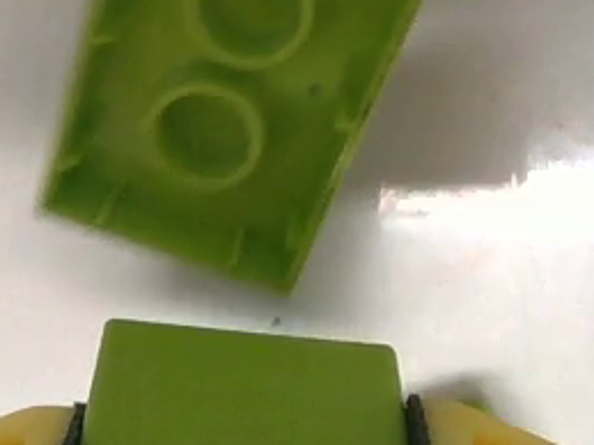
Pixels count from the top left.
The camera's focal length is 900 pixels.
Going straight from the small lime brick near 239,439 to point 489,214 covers 0.046 metres.
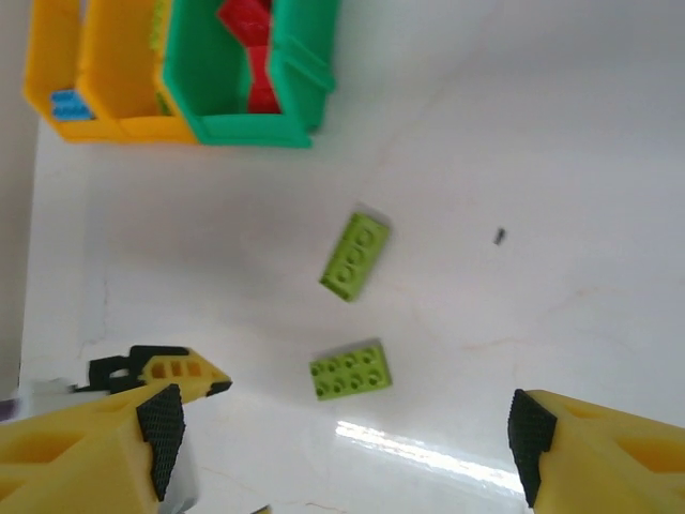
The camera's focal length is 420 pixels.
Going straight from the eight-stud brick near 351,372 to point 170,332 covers 0.223 metres.
